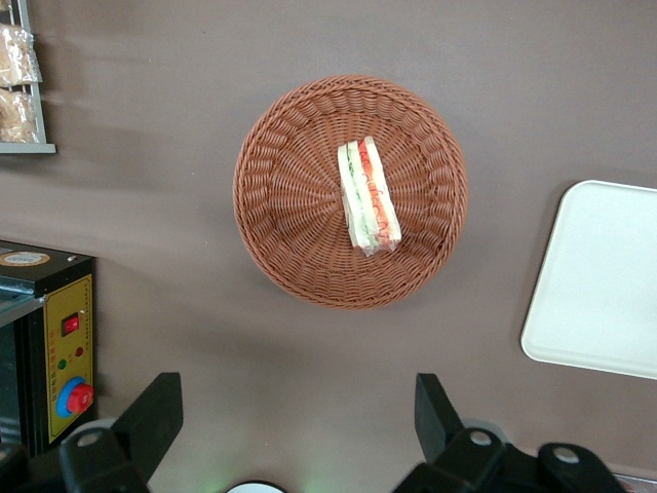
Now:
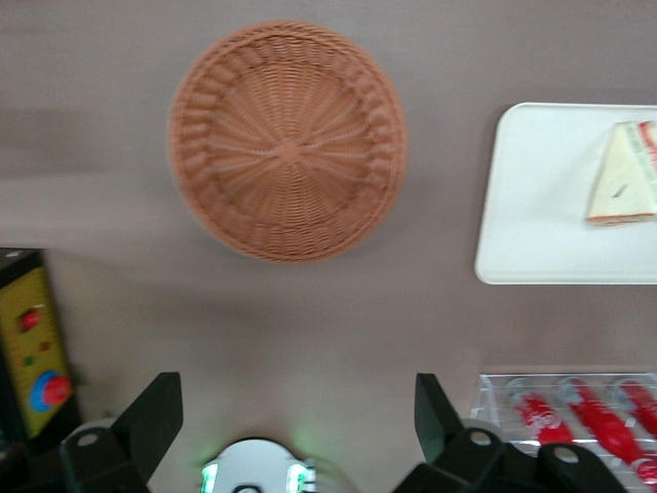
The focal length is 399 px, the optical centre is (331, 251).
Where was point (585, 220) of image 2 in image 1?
[646, 309]
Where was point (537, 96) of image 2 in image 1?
[606, 175]
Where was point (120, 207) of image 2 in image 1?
[176, 228]
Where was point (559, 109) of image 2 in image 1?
[629, 191]
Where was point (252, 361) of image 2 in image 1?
[274, 400]
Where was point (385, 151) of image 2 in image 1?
[443, 210]
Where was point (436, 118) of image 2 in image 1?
[498, 184]
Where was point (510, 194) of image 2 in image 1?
[566, 270]
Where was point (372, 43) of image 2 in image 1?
[443, 105]
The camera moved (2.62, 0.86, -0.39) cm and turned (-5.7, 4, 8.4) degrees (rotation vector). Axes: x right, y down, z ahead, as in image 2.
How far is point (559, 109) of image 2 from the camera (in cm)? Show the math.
Match in image 1: (629, 191)
Lens distortion: small
Without the rotation = (629, 191) rotated by (5.7, -4, -8.4) degrees = (580, 113)
Parallax in x = 580 - 559 = 21 px
Pixels from centre = 580 - 331 = 249 px
Depth = (focal length * move right - pixels from centre * move ahead) / parallax = (399 * 2.62 - 249 * (-0.39)) / 21 = (1045.38 - (-97.11)) / 21 = 1142.49 / 21 = 54.4 cm
